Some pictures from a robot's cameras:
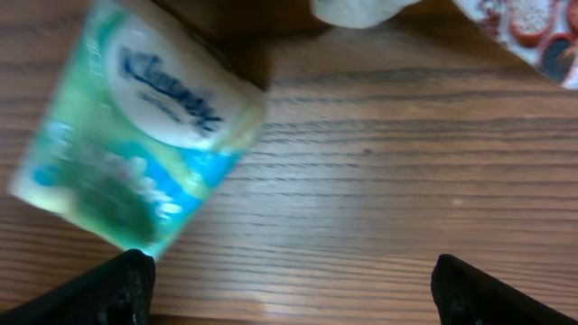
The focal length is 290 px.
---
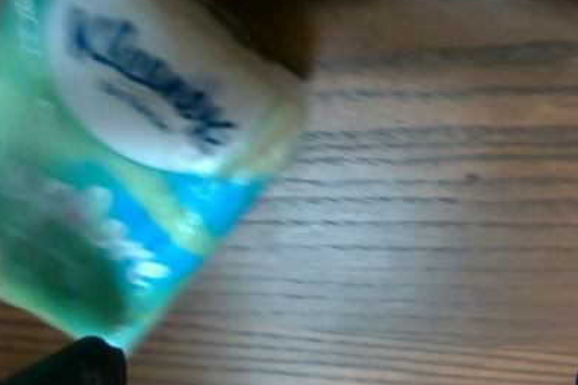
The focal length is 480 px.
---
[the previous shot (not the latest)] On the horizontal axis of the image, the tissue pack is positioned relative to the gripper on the left.
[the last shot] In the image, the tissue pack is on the left.
